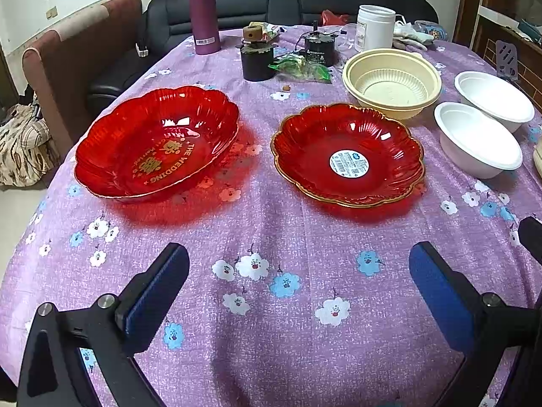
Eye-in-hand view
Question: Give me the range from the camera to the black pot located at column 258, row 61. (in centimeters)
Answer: 40.4 centimeters

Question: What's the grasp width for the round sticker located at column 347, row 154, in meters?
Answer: 0.044 meters

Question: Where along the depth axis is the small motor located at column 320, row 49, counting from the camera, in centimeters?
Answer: 44.6 centimeters

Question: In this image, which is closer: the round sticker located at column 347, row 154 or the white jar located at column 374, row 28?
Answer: the round sticker

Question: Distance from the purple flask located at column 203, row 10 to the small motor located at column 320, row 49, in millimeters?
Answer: 286 millimeters

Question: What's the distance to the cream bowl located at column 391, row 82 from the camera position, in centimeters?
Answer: 39.4 centimeters

